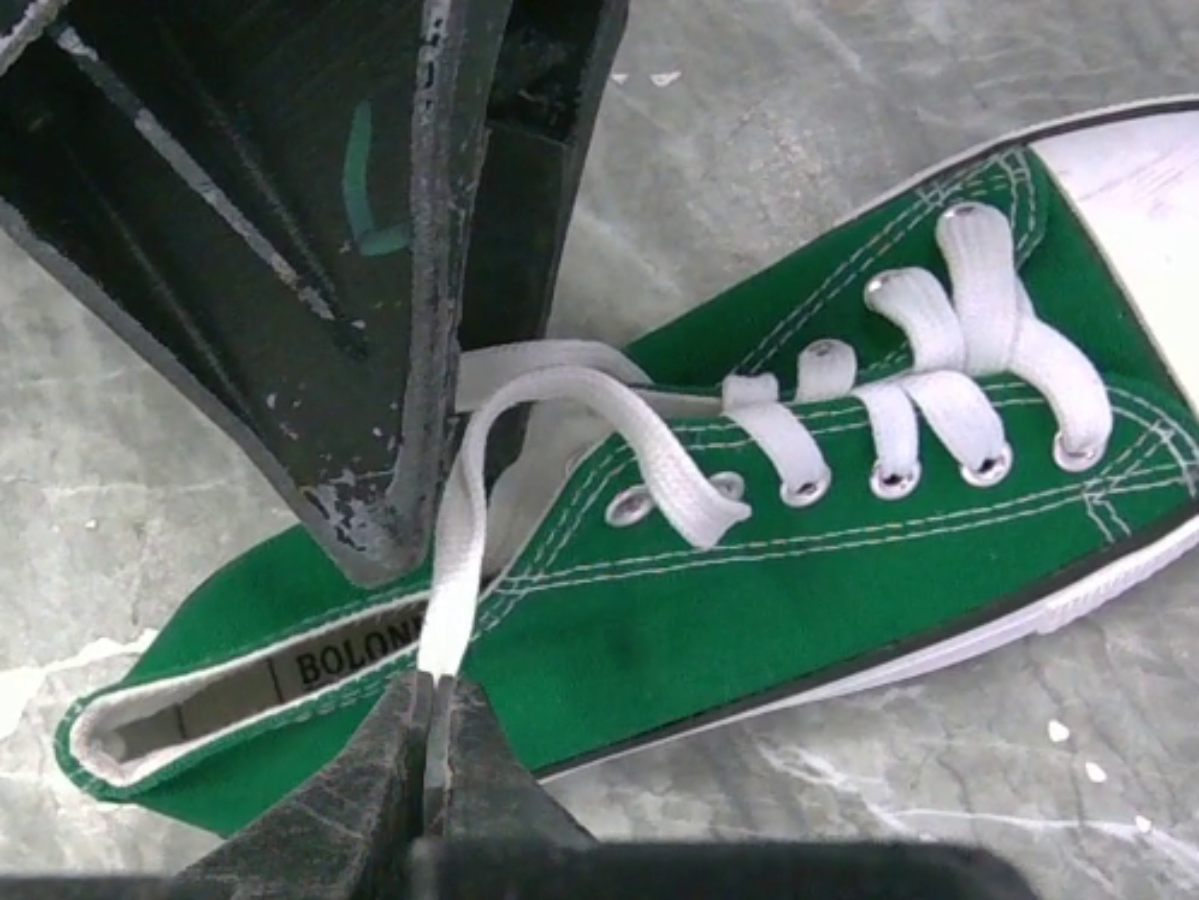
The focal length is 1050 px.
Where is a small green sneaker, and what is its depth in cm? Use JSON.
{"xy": [742, 552], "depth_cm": 18.8}
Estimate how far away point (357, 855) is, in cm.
8.3
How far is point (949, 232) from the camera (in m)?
0.187
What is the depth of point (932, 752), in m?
0.220
